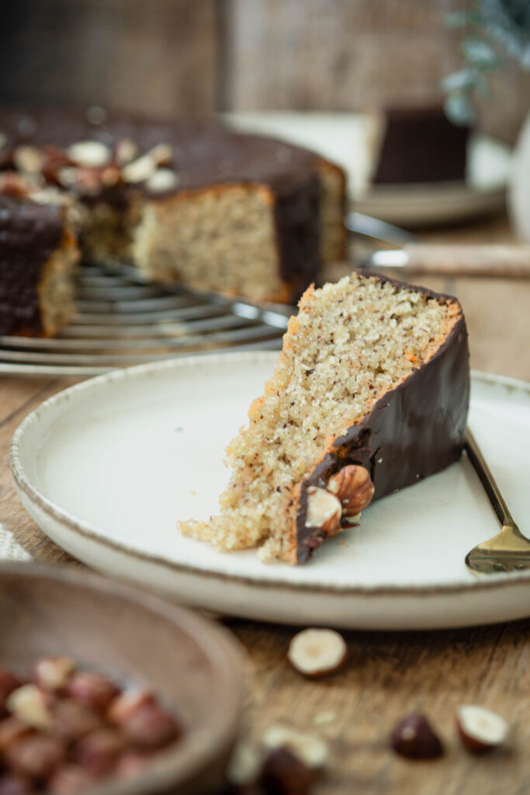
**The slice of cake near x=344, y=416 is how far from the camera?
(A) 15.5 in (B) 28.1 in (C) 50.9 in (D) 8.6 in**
A

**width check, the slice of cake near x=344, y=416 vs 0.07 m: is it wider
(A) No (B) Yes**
A

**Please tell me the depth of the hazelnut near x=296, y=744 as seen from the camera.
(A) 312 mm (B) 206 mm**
A

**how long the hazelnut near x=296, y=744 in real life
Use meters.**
0.015 m

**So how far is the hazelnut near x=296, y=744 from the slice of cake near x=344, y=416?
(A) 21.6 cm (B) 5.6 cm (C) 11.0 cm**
C

